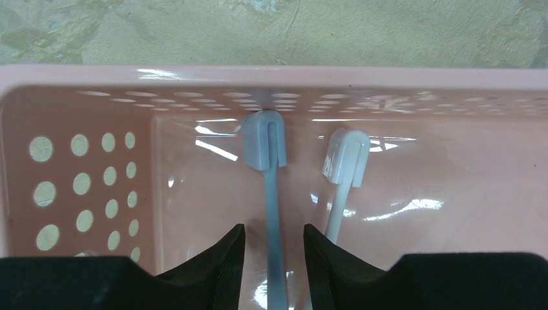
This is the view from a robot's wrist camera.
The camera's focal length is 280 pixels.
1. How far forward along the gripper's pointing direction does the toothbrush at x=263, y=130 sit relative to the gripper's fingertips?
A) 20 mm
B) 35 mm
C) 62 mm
A
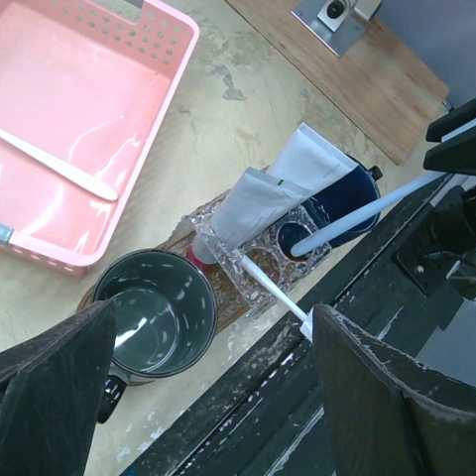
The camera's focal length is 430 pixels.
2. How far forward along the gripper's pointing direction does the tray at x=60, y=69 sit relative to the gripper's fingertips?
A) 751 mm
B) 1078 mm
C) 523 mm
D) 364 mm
D
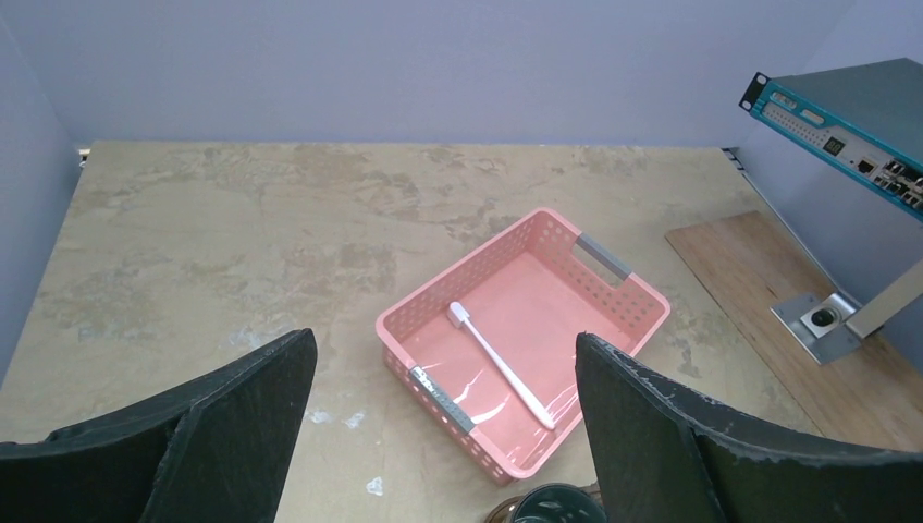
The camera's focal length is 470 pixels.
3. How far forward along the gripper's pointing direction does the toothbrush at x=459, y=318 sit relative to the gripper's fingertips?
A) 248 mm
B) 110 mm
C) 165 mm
A
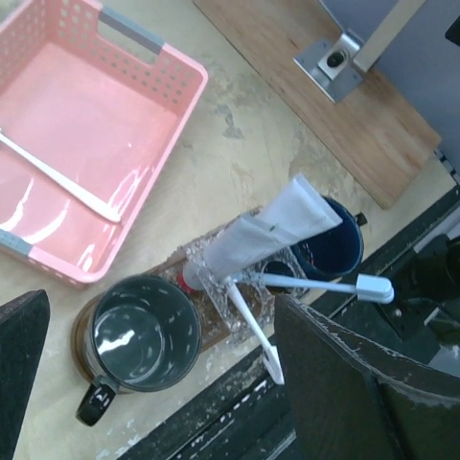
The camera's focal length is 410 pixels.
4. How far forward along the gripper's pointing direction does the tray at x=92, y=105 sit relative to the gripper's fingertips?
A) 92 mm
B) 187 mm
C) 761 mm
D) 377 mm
D
